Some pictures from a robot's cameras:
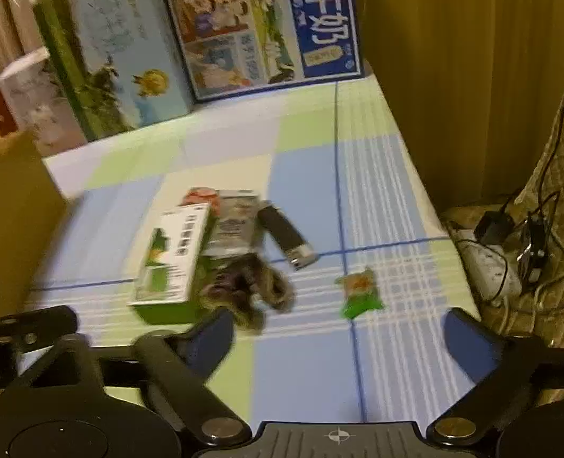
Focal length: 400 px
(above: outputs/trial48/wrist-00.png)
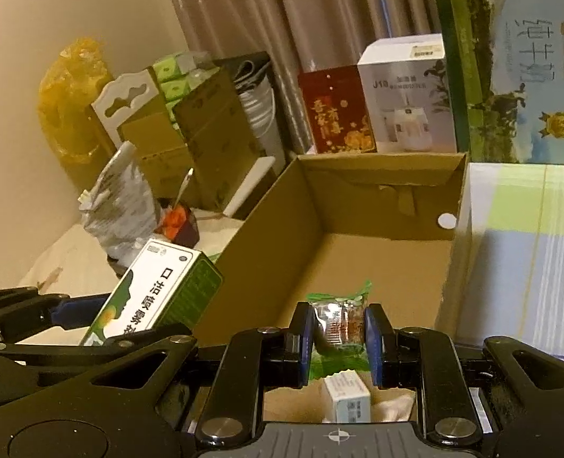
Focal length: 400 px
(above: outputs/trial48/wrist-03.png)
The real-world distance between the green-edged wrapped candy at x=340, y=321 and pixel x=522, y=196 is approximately 47.8 cm.
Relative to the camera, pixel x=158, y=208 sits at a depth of 125.2 cm.
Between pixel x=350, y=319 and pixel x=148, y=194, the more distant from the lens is pixel x=148, y=194.
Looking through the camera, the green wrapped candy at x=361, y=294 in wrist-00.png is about 30.0 cm away.
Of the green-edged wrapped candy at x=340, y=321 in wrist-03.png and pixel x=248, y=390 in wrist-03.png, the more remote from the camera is the green-edged wrapped candy at x=340, y=321 in wrist-03.png.
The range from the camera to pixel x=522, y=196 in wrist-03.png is 47.9 cm.
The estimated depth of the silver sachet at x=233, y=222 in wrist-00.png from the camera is 36.4 cm.
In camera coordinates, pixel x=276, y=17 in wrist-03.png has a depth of 148.2 cm.
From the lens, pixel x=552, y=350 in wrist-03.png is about 31.1 cm away.
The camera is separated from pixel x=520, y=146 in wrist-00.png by 78.1 cm.
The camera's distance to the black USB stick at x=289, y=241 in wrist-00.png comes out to 35.2 cm.
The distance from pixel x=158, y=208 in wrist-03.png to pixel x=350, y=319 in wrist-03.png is 120.7 cm.
